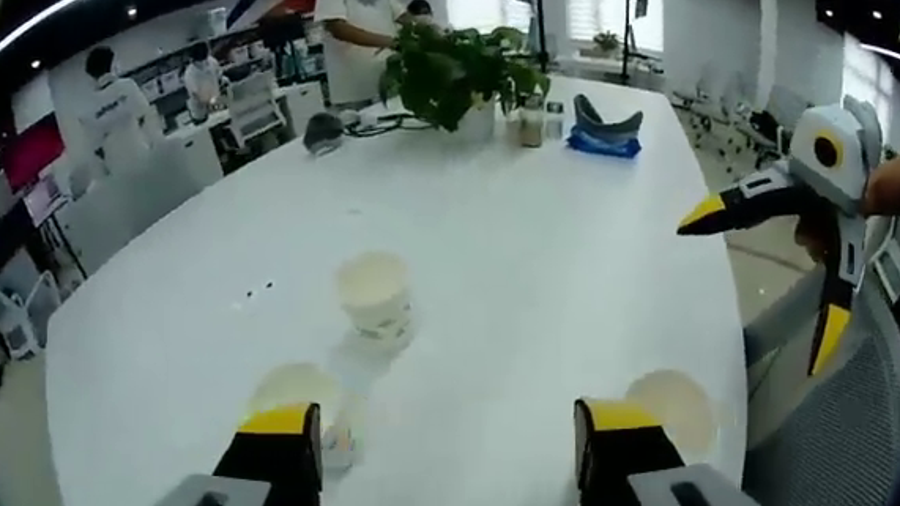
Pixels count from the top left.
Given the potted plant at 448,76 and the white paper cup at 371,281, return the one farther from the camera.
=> The potted plant
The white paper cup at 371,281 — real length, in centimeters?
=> 9.7 centimeters
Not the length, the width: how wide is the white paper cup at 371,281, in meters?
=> 0.059 meters
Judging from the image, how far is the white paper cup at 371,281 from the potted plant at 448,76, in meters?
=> 0.487 meters
